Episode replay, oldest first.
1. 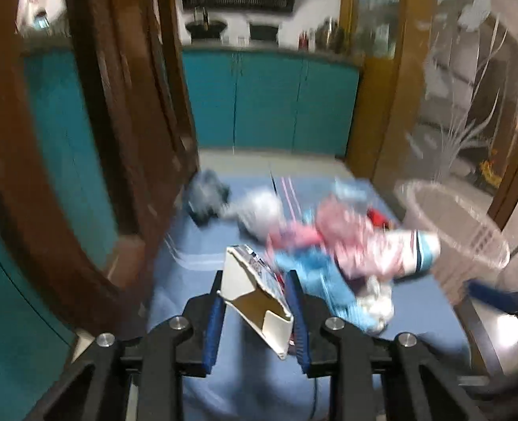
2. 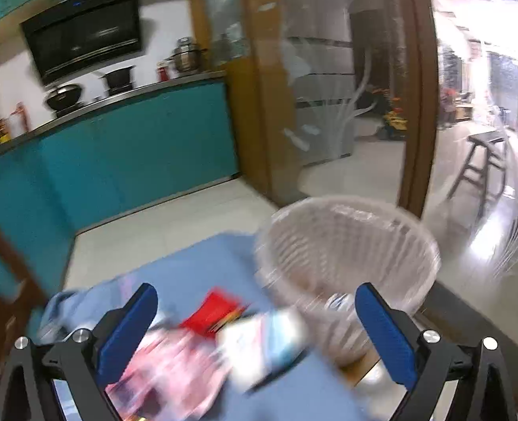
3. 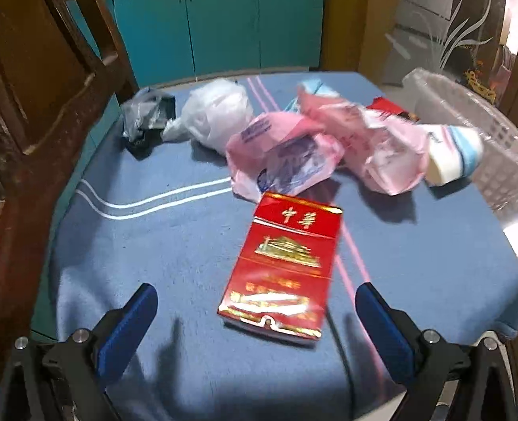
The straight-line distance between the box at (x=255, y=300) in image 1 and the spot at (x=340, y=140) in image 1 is 180 centimetres.
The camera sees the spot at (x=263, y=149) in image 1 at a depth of 172 centimetres.
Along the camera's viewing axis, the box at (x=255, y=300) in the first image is 10 centimetres out.
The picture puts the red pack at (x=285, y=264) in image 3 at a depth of 13 centimetres.
